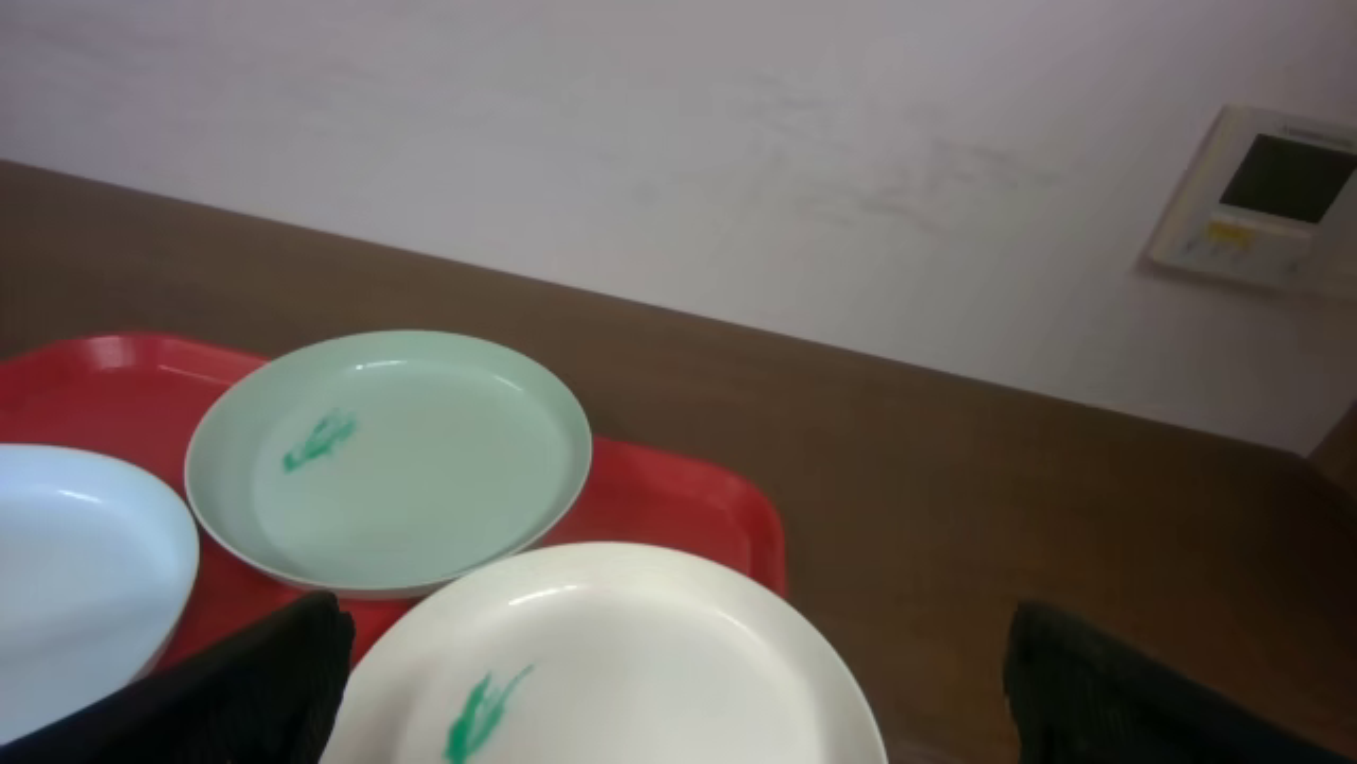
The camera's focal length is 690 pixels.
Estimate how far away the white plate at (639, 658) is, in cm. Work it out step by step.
Real size ≈ 17.4 cm
Opposite edges: (369, 653), (836, 653)
Size in the image = 836 - 369 = 467 px
Distance = focal length · real size / size in the image = 690 · 17.4 / 467 = 25.7 cm
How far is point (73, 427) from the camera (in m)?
0.346
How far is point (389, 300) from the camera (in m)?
0.538
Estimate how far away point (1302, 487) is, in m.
0.582
